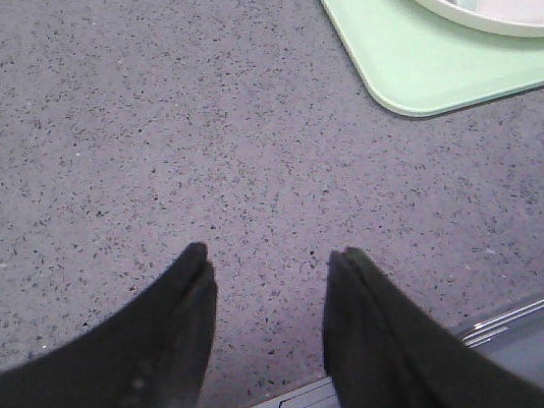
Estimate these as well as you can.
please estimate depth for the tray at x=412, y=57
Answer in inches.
14.0 in.
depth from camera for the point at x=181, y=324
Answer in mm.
89 mm.
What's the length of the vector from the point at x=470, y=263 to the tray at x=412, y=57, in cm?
15.6 cm.
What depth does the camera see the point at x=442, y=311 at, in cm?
27.6 cm.
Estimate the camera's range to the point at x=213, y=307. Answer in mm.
118 mm.
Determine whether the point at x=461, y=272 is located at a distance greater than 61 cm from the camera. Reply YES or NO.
NO.
